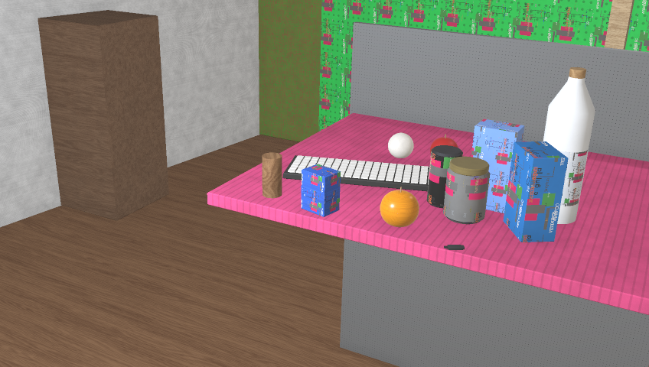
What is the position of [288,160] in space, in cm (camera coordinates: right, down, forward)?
(-8.9, -5.6, 170.9)

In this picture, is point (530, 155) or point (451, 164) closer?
point (530, 155)

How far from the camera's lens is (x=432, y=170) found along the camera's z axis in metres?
1.45

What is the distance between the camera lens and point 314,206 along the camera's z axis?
140.9 centimetres

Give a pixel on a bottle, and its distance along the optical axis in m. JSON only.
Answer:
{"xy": [571, 137], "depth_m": 1.333}

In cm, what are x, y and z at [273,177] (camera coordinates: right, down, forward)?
(-10.9, -1.2, 146.9)

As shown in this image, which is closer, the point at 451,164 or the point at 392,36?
the point at 451,164

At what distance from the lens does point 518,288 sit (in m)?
2.06

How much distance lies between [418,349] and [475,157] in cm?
106.4

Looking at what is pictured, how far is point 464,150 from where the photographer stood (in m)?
1.82

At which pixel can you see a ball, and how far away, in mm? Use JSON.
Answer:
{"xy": [400, 145], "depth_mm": 1710}

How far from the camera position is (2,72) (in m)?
3.11

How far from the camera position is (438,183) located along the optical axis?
144.0 cm

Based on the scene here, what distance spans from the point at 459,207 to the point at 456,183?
51 mm

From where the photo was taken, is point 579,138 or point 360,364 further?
point 360,364

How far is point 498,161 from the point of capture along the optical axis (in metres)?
1.41

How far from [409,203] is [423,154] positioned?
1.548 ft

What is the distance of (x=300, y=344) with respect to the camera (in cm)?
246.7

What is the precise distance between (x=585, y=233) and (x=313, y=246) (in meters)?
1.92
